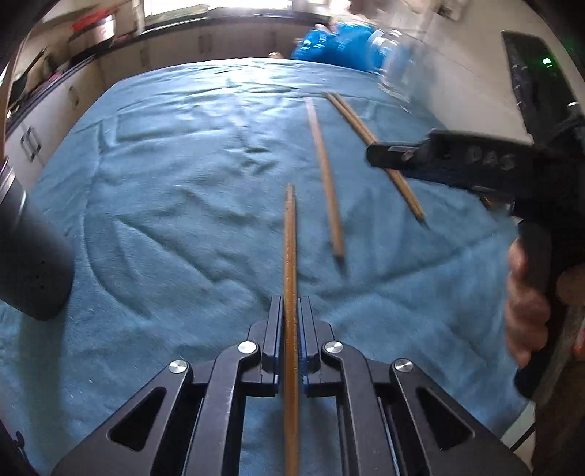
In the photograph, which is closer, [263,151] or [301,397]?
[301,397]

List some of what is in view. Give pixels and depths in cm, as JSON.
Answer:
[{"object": "teal cloth", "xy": [164, 219], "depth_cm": 14.6}, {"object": "single chopstick", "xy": [325, 183], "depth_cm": 18.6}]

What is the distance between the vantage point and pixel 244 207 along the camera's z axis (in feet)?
0.53

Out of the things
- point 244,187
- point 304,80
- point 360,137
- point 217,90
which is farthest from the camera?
point 304,80

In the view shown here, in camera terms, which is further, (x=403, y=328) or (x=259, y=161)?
(x=259, y=161)

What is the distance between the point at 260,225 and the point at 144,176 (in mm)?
119

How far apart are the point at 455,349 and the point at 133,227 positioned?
26.2cm

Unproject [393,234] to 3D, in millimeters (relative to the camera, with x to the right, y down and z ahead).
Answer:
(84, -8, 169)

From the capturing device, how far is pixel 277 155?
0.20 meters

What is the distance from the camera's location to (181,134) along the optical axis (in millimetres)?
197

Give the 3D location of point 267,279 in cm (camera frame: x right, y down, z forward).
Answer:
(-1.4, 2.1, 13.6)

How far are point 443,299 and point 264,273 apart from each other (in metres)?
0.14

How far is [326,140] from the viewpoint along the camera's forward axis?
22.0 cm

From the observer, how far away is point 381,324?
0.428 feet

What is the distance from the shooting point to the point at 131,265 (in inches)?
4.91

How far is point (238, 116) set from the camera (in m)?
0.22

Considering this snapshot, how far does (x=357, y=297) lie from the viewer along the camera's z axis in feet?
0.45

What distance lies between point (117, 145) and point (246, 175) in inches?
6.77
